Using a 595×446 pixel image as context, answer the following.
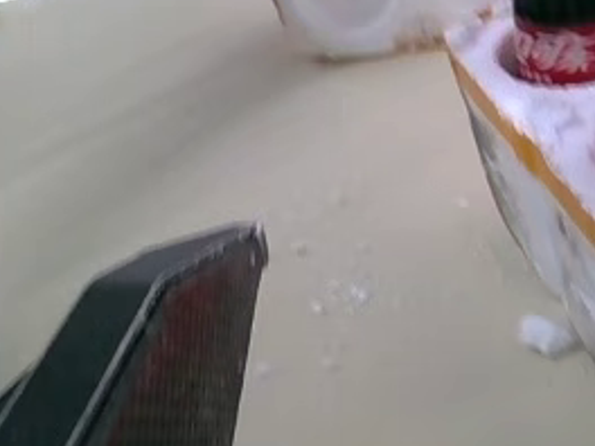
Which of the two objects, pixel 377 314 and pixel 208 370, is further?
pixel 377 314

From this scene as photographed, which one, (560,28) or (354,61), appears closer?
(560,28)

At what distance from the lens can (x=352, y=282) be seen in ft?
1.399

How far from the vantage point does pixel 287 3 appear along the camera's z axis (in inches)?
21.69

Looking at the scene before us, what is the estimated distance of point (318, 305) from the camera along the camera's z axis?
1.382ft

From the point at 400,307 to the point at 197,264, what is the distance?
0.326 metres

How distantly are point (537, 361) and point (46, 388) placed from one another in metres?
0.312

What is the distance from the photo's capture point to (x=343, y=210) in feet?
1.555

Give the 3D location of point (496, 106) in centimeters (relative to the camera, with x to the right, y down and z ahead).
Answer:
(7.5, -4.3, 32.4)

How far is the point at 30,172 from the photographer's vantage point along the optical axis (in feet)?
1.993

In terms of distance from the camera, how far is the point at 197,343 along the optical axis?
0.269ft

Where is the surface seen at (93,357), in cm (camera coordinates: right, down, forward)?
(-1.5, 1.0, 7.0)

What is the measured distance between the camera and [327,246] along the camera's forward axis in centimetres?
45.4

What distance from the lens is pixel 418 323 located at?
393 mm

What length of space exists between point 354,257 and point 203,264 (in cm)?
35.6

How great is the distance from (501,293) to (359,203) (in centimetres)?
11.1

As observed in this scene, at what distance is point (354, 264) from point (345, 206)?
5.1cm

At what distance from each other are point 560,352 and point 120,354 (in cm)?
30.9

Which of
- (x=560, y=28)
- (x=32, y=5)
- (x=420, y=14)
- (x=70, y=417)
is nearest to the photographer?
(x=70, y=417)

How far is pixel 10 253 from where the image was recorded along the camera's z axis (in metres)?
0.536

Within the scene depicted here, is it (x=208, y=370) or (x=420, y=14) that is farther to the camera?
(x=420, y=14)

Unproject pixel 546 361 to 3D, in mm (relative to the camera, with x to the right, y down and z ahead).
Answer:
(102, 57, 353)

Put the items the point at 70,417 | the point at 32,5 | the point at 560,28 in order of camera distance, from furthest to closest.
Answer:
the point at 32,5
the point at 560,28
the point at 70,417
